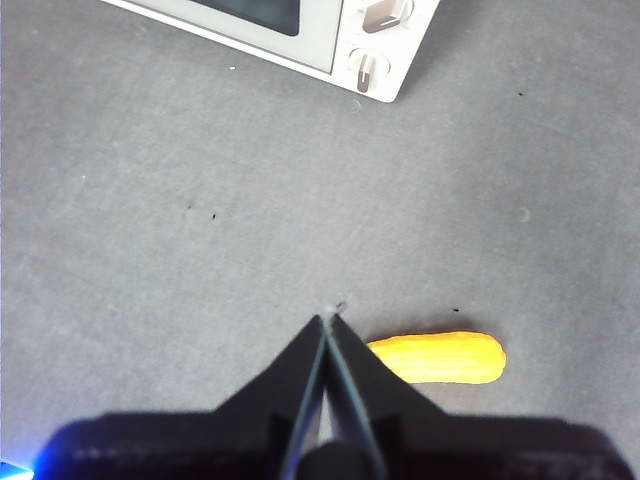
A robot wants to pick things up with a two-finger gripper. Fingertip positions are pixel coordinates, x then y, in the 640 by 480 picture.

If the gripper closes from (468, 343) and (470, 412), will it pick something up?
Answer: No

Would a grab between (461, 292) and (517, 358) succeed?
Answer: No

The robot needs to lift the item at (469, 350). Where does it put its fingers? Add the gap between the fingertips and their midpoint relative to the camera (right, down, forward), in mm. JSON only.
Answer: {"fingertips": [[434, 320], [435, 391]], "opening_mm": 63, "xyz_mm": [98, 107, 413]}

